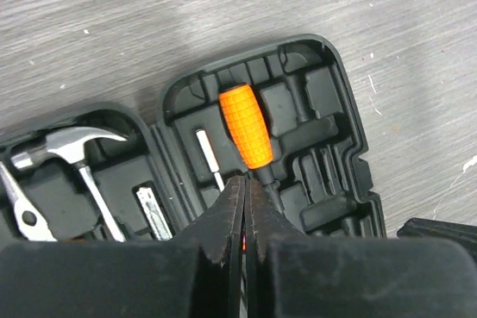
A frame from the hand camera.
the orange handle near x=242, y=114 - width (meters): 0.027
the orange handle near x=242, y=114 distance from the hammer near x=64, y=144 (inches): 4.9
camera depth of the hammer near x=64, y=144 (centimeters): 22.8
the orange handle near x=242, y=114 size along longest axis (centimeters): 6.2
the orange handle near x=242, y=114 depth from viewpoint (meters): 0.247
